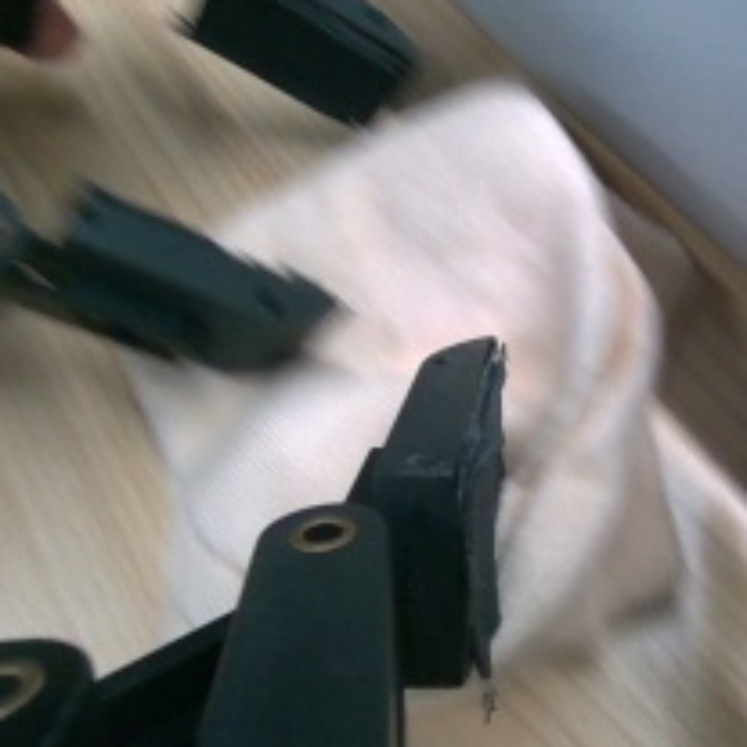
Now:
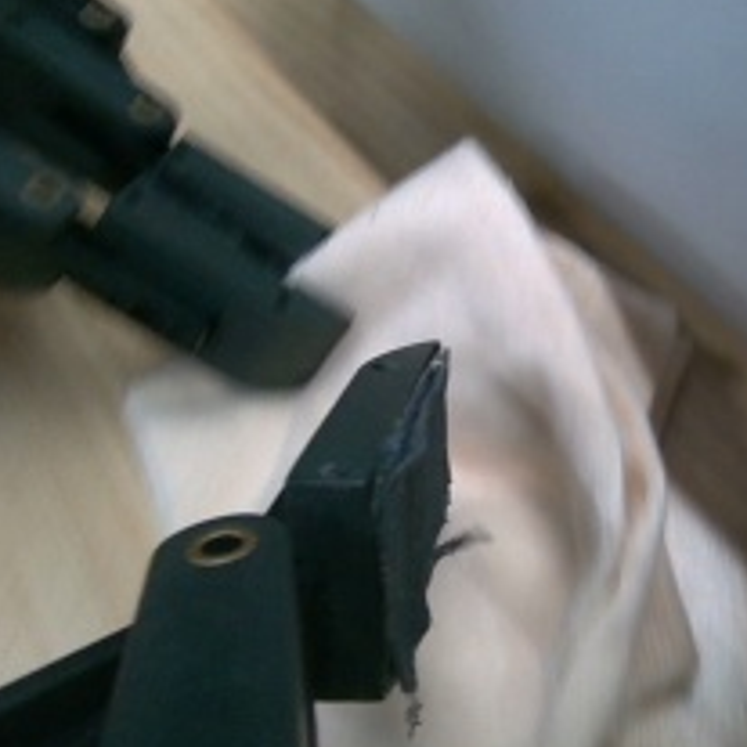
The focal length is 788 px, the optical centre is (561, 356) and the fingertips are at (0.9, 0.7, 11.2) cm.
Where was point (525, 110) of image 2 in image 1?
[542, 48]
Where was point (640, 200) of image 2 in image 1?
[652, 134]
